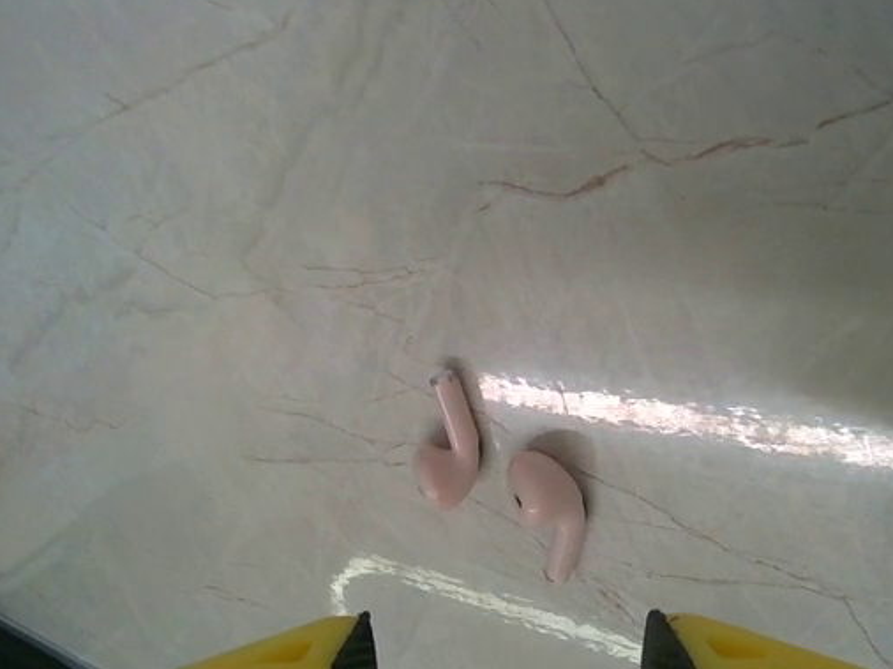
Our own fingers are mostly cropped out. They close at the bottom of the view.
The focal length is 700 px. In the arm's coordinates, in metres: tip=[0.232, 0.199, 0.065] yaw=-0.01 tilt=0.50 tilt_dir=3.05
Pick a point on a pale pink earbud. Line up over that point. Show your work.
Pale pink earbud: at (549, 496)
Going straight down, the gripper lands at: (642, 460)
Offset right in the image ≈ -0.017 m
Offset up in the image ≈ -0.010 m
Image right, in the arm's axes = (cos(yaw), sin(yaw)) = (cos(-0.01), sin(-0.01)) = (1.000, -0.010)
Image up, in the arm's axes = (-sin(yaw), cos(yaw)) = (0.010, 1.000)
Move = offset right × image right + offset up × image up = -0.017 × (1.000, -0.010) + (-0.010) × (0.010, 1.000) = (-0.017, -0.010) m
Goal = tip + move = (0.232, 0.199) + (-0.017, -0.010) = (0.215, 0.189) m
Length of the move = √((-0.017)² + (-0.010)²) = 0.01972 m
Lined up before moving (within 0.02 m)? 0.01972 < 0.02, so yes
